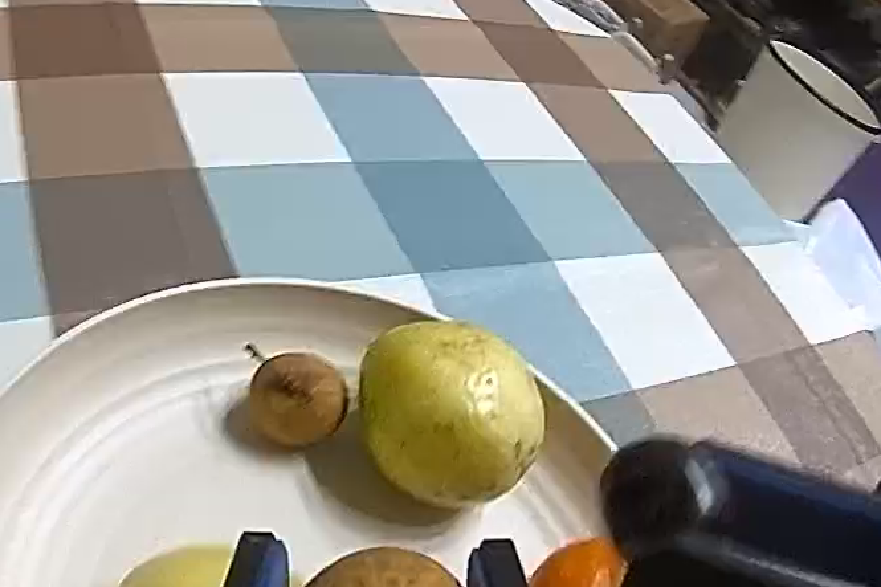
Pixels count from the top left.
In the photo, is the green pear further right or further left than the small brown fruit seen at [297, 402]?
Right
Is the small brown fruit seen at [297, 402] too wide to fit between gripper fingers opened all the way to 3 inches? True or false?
False
